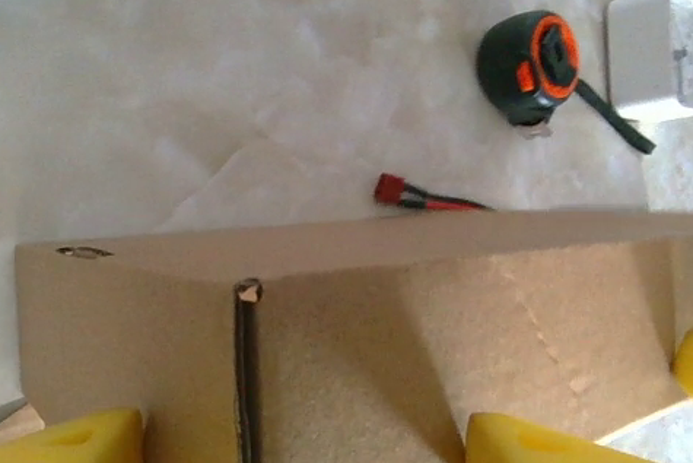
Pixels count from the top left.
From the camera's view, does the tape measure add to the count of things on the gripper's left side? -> no
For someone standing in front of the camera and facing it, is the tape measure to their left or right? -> left
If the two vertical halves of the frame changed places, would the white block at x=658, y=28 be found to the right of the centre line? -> no
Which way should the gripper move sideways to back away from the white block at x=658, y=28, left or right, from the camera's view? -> left
